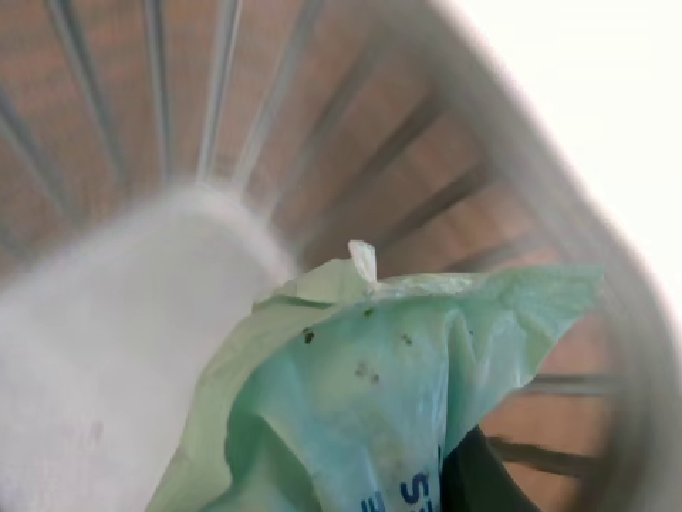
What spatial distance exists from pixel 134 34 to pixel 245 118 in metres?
0.087

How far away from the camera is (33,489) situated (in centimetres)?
29.8

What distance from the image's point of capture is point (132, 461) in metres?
0.316

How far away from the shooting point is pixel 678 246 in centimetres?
42.9

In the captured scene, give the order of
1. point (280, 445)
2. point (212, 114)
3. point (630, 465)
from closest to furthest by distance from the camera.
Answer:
point (280, 445), point (630, 465), point (212, 114)

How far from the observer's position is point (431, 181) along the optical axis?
8.72 inches

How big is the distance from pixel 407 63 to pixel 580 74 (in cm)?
28.4

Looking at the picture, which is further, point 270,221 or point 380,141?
point 270,221

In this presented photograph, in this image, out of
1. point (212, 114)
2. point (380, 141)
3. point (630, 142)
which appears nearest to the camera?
point (380, 141)

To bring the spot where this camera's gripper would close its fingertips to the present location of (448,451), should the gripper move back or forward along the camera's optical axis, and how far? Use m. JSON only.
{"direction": "back", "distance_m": 0.029}

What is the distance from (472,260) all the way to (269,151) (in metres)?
0.152

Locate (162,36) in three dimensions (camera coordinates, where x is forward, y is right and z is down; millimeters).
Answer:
(221, -83, -102)

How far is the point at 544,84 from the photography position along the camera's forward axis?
1.386 feet

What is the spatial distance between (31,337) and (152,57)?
203 millimetres

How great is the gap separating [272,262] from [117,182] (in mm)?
122

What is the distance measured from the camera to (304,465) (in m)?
0.064

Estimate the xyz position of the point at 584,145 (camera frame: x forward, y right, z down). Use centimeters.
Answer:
(43.4, 24.0, -10.9)

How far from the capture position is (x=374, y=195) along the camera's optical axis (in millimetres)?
258

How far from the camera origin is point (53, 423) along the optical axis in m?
0.308

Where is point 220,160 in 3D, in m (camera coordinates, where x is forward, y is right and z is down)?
(0.340, -0.086, -0.069)

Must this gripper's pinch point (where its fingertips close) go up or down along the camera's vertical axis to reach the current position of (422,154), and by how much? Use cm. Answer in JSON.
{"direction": "up", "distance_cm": 8.2}

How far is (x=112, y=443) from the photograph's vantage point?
1.034 feet

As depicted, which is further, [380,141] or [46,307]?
[46,307]

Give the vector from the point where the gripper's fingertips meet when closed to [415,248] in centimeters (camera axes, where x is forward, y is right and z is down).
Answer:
(16.4, 3.5, -3.8)

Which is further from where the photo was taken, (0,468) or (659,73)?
(659,73)

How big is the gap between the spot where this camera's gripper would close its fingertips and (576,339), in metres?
0.138

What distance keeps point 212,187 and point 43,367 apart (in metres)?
0.165
